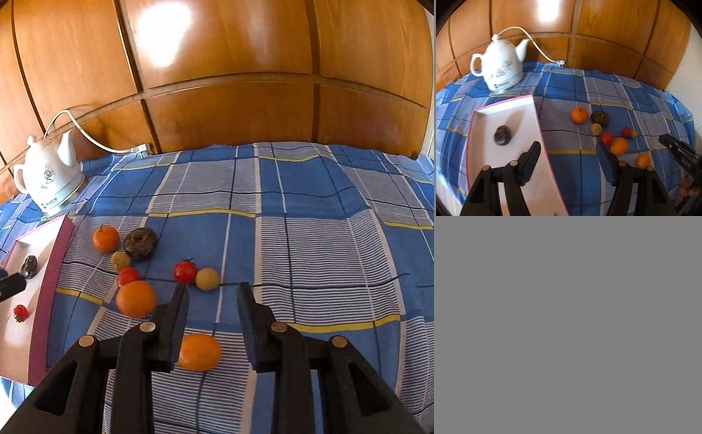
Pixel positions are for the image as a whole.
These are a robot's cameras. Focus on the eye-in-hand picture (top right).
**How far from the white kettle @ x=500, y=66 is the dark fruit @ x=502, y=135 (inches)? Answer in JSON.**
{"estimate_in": 8.0}

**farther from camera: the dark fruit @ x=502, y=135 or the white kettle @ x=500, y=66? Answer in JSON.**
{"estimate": "white kettle"}

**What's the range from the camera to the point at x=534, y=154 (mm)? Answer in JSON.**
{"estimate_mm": 87}

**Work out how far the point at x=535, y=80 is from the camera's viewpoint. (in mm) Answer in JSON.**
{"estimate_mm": 337}

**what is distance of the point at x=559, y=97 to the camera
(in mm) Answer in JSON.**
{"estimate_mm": 295}

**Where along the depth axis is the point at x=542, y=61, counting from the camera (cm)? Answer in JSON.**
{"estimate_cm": 42.1}

